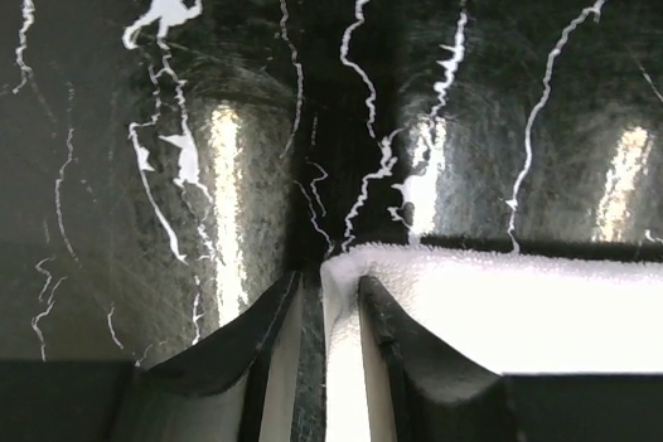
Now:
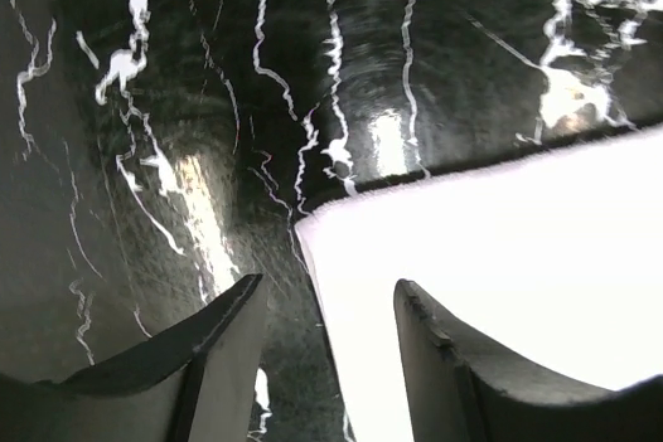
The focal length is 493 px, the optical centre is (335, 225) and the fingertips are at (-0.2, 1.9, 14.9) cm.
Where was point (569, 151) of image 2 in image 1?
out of view
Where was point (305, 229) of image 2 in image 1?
[341, 271]
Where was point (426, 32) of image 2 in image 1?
[578, 69]
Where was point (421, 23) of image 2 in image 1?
[575, 56]
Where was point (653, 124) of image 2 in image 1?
out of view
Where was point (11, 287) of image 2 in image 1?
out of view
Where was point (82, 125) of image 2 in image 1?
[98, 71]
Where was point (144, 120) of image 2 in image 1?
[178, 85]
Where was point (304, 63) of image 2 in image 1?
[405, 67]
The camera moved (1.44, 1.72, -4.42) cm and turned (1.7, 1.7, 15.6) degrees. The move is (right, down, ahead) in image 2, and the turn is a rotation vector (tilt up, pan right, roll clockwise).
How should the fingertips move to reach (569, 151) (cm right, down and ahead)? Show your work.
In image 1: out of view, so can't triangulate
Depth by eye ≈ 19.6 cm
Right of the camera = (x - centre x) · depth / focal length = (569 - 335) · 19.6 / 493 = 9.3 cm
Down from the camera = (y - centre y) · depth / focal length = (151 - 225) · 19.6 / 493 = -2.9 cm
From the fingertips = (right, down, depth) - fingertips = (9.3, -2.9, 19.6) - (-0.2, 1.9, 14.9) = (9.5, -4.8, 4.7) cm
Would the fingertips close on that exact spot? no
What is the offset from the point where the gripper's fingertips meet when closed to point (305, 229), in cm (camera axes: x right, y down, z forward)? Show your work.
In image 1: (341, 271)
Lens distortion: small
Without the rotation = (341, 271) rotated by (-1.7, -1.7, -15.6) degrees = (341, 284)
Shift in y = 284 - 229 = 55 px
Pixels from centre = 284 - 225 = 59 px
Depth = (focal length · move down - pixels from centre · move ahead) / shift = (493 · 1.72 - 59 · (-4.42)) / 55 = (847.96 - (-260.78)) / 55 = 1108.74 / 55 = 20.2 cm
Right of the camera = (x - centre x) · depth / focal length = (305 - 335) · 20.2 / 493 = -1.2 cm
Down from the camera = (y - centre y) · depth / focal length = (229 - 225) · 20.2 / 493 = 0.2 cm
From the fingertips = (right, down, depth) - fingertips = (-1.2, 0.2, 20.2) - (-0.2, 1.9, 14.9) = (-1.0, -1.7, 5.3) cm
Would the fingertips close on that exact spot? no
